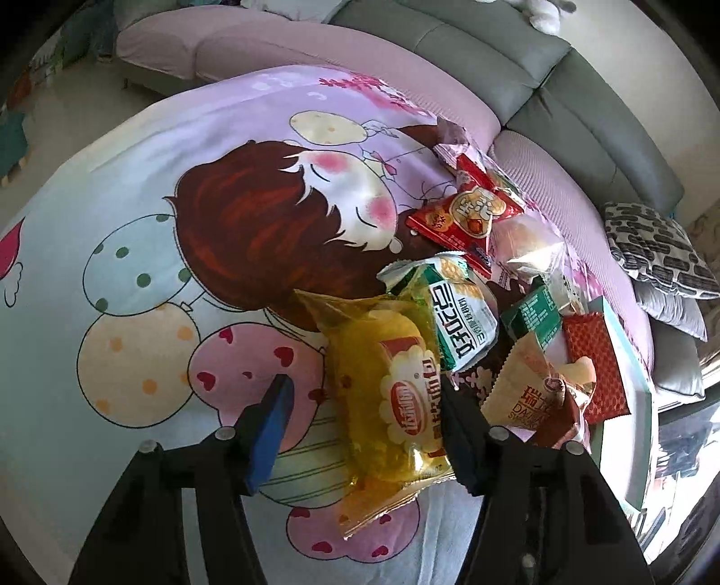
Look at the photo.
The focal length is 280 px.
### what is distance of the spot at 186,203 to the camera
About 12.2 centimetres.

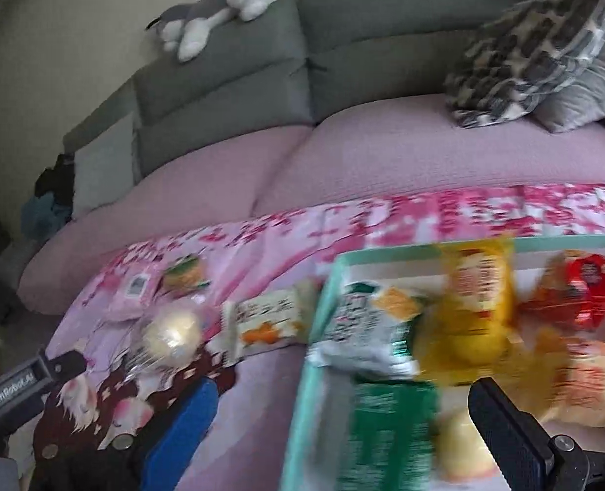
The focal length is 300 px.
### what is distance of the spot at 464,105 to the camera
About 43.0 centimetres.

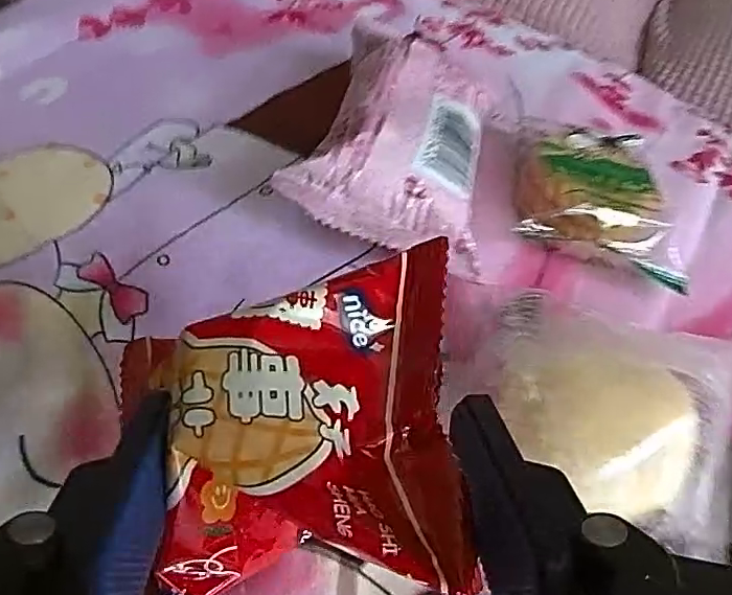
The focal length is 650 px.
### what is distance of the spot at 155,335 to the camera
About 18.0 centimetres.

